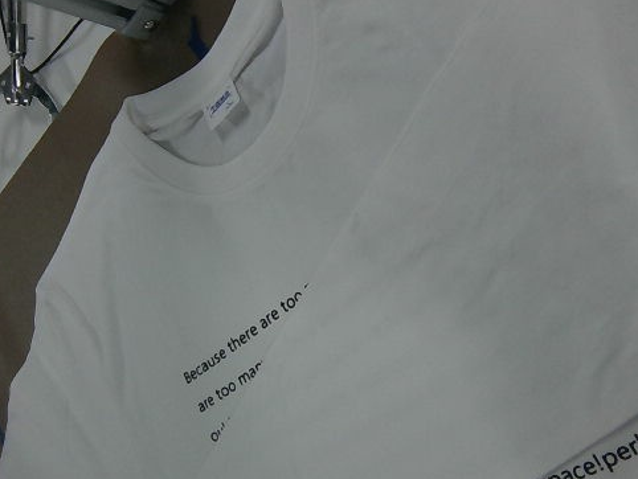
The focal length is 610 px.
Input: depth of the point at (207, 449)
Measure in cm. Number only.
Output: 44.1
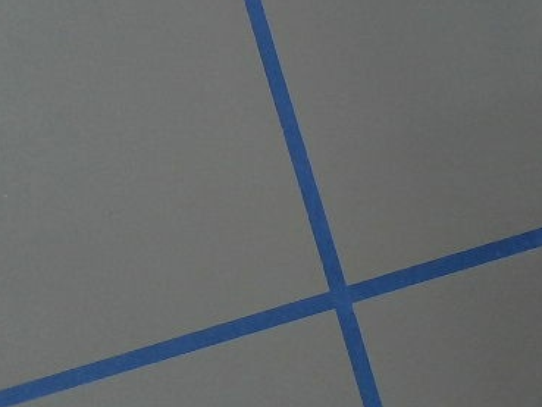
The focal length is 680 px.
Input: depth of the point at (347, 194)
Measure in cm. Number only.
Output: 39.8
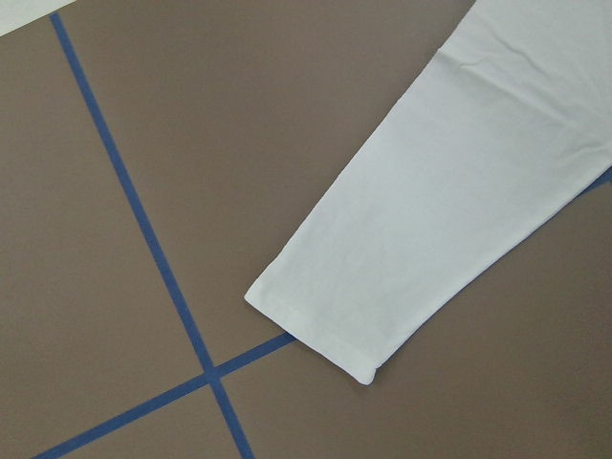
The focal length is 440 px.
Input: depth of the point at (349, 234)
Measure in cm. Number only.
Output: 39.6
